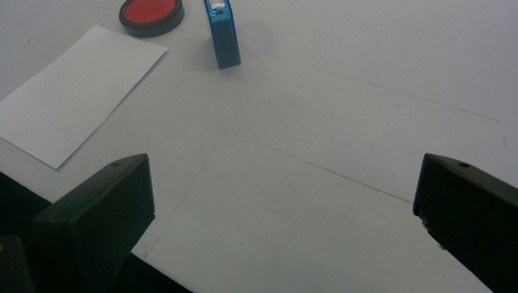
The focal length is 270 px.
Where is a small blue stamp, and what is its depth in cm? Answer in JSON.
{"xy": [221, 33], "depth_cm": 21.8}
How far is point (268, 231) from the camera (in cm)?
17.2
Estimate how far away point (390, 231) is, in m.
0.165
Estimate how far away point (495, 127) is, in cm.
19.4
